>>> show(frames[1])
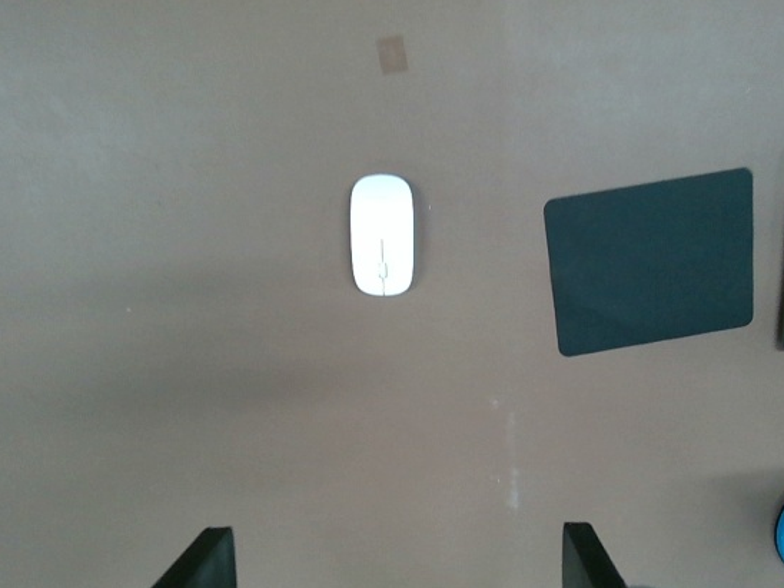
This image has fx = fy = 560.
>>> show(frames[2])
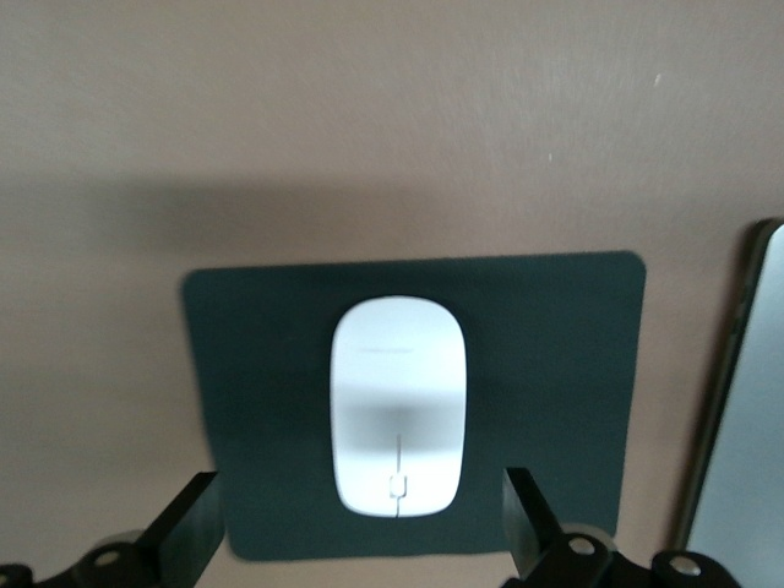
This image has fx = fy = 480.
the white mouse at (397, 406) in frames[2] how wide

Approx. 6.1 centimetres.

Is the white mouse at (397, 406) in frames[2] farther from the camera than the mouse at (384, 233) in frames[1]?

No.

